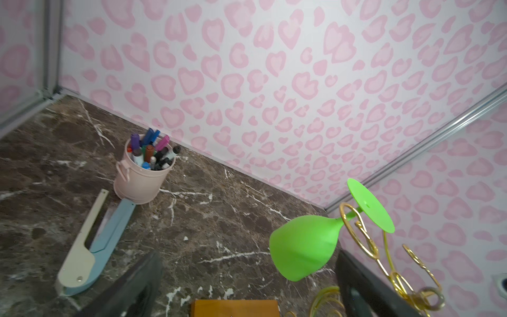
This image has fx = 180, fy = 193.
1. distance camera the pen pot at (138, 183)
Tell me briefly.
Roughly 0.348 m from the viewpoint.
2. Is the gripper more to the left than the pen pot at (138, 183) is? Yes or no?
No
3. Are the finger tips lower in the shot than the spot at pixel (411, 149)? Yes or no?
Yes.
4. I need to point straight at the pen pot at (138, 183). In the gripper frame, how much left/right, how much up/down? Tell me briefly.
Move 0.214 m to the left and 0.110 m down.
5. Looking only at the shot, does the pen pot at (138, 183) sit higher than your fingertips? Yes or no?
Yes.
